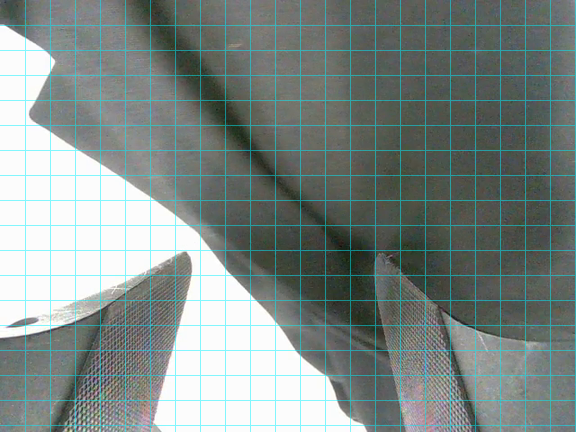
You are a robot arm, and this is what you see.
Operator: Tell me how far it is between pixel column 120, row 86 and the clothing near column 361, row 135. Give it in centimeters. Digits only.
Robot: 9.8
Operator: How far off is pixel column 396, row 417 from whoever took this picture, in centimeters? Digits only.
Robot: 19.4
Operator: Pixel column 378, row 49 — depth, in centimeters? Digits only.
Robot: 11.0
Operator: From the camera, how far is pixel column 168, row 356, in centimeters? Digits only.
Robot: 12.3
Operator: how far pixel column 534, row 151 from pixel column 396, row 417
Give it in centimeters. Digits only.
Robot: 15.7
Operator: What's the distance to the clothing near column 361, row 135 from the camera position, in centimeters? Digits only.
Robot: 12.7
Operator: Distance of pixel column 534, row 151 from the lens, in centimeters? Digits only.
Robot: 11.3
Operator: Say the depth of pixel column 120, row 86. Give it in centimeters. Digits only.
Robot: 14.0
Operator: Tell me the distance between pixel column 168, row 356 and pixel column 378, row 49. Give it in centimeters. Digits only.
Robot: 12.4
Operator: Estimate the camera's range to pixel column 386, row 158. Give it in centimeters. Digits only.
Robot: 12.9
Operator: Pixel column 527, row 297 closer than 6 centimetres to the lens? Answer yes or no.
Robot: No.
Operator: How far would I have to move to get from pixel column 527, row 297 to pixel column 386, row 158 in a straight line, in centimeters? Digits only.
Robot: 7.8
